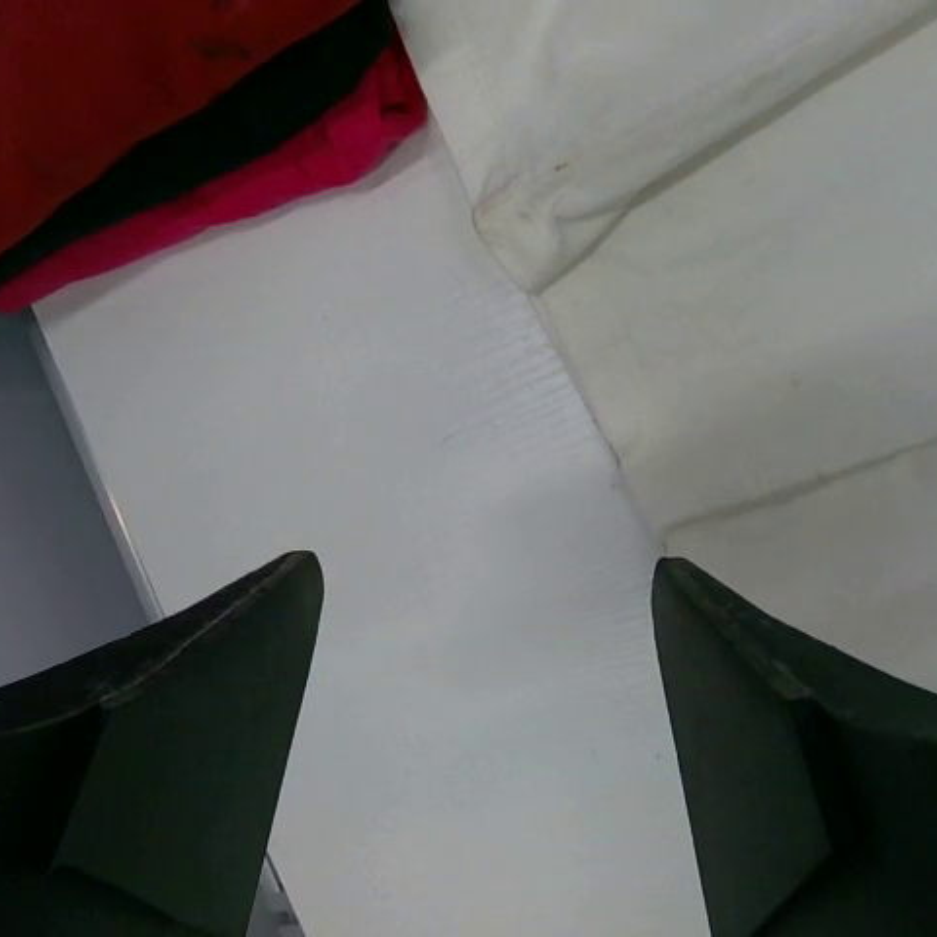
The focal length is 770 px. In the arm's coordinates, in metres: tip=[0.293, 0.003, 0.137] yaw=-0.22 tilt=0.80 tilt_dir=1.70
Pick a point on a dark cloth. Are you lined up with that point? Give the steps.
Dark cloth: at (311, 77)
Going straight down, the gripper lands at: (618, 480)
Gap right in the image ~ -0.087 m
Gap up in the image ~ 0.127 m
Image right, in the arm's axes = (cos(yaw), sin(yaw)) = (cos(-0.22), sin(-0.22)) = (0.976, -0.218)
Image up, in the arm's axes = (-sin(yaw), cos(yaw)) = (0.218, 0.976)
Move = gap right * image right + gap up * image up = -0.087 * (0.976, -0.218) + 0.127 * (0.218, 0.976) = (-0.057, 0.143) m
Goal = tip + move = (0.293, 0.003) + (-0.057, 0.143) = (0.236, 0.146) m
Length of the move = sqrt((-0.057)**2 + 0.143**2) = 0.154 m
Lined up (within 0.02 m)? 0.154 >= 0.02, so no
